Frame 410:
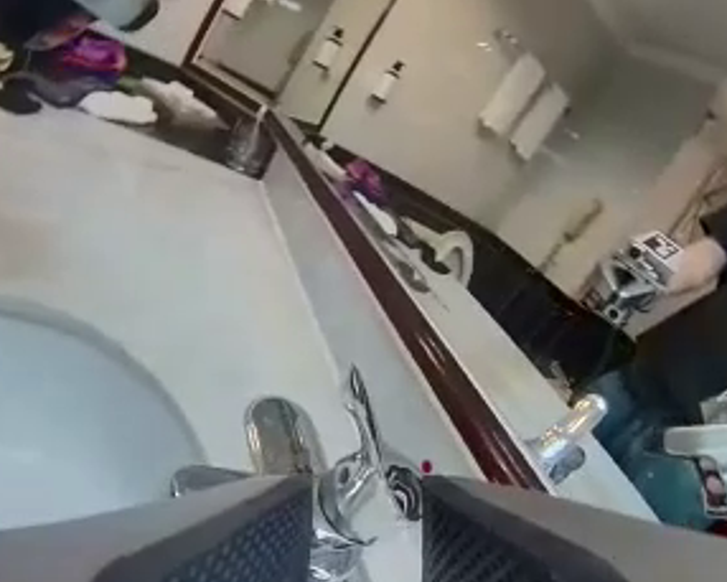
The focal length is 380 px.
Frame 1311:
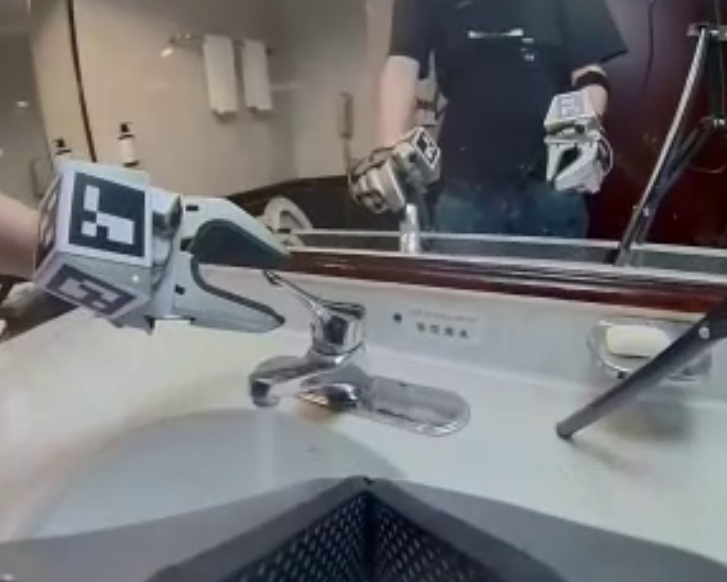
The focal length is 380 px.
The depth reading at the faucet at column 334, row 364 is 37.1 centimetres.
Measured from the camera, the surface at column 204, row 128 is 159.3 centimetres away.
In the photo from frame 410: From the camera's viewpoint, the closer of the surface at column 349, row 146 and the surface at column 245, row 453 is the surface at column 245, row 453.
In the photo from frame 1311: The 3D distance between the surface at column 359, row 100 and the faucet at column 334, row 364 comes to 178.2 centimetres.
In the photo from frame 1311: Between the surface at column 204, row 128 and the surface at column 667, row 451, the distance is 186.7 centimetres.
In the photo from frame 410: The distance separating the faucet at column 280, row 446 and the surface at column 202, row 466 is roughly 14.8 centimetres.
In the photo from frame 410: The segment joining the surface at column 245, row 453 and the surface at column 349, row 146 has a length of 136.3 centimetres.
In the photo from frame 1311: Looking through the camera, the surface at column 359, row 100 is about 182.1 centimetres away.
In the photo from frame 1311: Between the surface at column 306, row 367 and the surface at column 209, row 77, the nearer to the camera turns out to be the surface at column 306, row 367.
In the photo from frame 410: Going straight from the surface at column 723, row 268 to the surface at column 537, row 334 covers 115.5 centimetres.
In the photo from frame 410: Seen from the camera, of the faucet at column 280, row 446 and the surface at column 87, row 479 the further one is the faucet at column 280, row 446.
